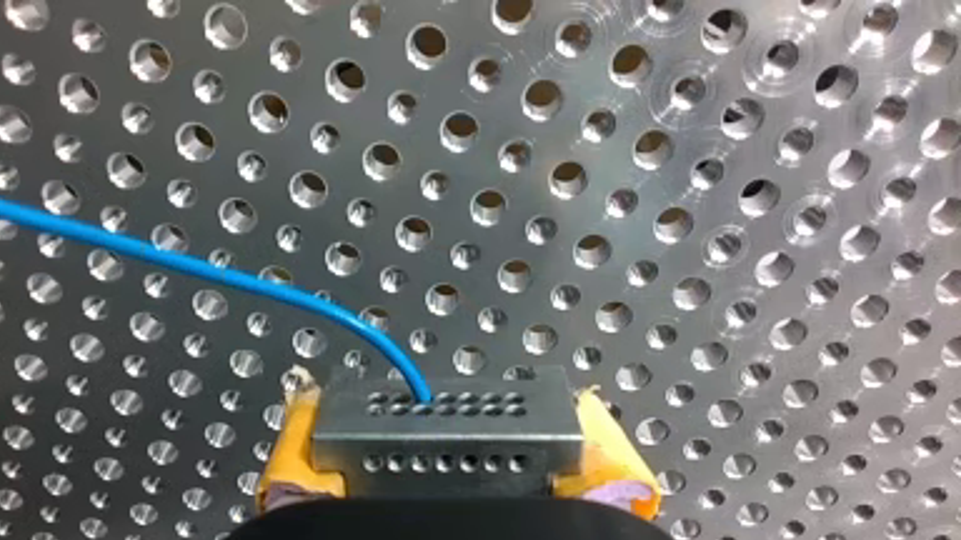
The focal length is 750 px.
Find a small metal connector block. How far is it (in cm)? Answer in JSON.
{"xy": [476, 443], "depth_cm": 11.0}
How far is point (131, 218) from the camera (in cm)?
19.2
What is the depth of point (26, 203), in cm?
19.2
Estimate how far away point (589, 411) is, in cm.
12.3
